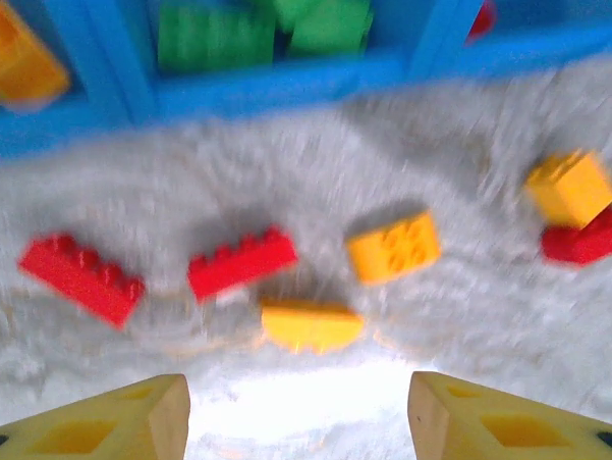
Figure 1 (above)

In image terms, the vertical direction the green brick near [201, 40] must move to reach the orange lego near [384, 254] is down.
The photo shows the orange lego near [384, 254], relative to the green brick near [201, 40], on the right.
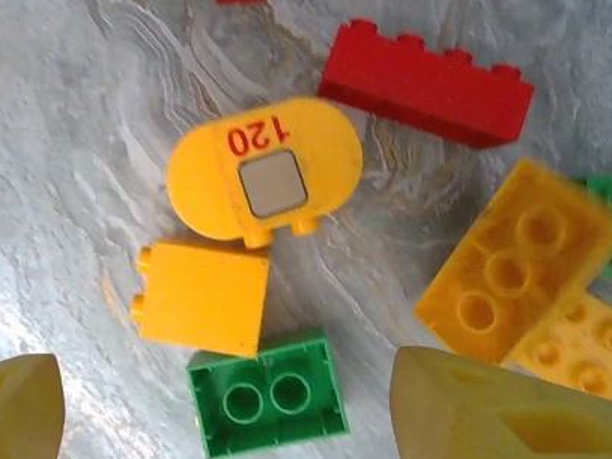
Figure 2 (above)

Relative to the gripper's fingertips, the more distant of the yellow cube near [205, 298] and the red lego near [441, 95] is the red lego.
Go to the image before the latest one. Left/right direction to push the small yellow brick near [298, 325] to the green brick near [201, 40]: left.
